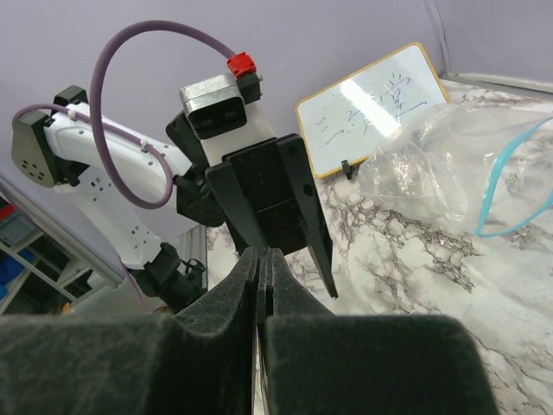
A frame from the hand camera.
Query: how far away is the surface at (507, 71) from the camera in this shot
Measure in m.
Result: 0.678m
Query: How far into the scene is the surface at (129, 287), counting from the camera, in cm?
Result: 90.4cm
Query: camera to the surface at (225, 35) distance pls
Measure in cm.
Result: 74.1cm
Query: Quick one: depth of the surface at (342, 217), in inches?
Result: 24.9in
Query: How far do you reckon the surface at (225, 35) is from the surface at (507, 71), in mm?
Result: 591mm
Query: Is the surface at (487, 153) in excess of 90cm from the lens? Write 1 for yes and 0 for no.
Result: 0
